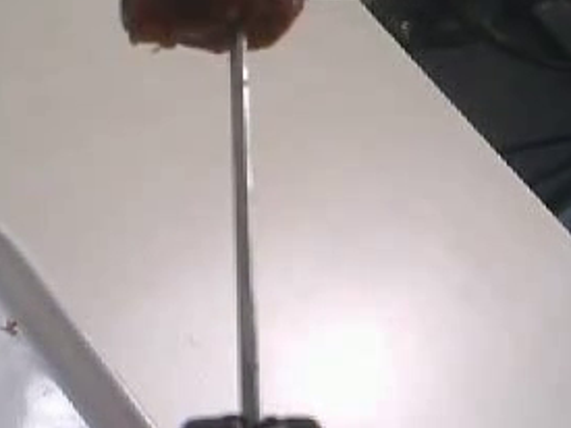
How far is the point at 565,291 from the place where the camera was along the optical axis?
2.513ft

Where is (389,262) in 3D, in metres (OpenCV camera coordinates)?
(0.061, 0.029, 0.609)

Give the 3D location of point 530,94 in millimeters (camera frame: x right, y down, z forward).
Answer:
(725, -354, 3077)

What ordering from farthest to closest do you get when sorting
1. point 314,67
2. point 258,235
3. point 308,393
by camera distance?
point 314,67
point 258,235
point 308,393

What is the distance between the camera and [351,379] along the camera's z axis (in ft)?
1.66

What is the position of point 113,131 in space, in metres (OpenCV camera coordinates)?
(-0.085, -0.041, 0.501)

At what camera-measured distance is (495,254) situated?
2.377ft

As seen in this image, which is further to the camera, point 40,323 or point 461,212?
point 461,212

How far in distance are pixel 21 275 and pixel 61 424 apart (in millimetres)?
61

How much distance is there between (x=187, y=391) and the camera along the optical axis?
418 mm

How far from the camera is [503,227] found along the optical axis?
764 mm

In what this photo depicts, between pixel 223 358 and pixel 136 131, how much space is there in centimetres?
13.4

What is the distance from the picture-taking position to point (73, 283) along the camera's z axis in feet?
1.35

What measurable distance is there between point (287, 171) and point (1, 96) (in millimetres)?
192

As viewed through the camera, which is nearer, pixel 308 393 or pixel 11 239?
pixel 11 239

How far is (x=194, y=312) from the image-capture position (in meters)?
0.45

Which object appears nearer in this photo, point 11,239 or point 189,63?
point 11,239

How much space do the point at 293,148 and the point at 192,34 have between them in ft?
1.60

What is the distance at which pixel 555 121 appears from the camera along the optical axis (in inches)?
120.55

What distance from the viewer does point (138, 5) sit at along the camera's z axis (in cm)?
13.2

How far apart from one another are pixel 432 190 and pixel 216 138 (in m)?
0.21

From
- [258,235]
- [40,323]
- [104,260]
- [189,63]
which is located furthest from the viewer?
[189,63]

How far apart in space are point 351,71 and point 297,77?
8.2cm
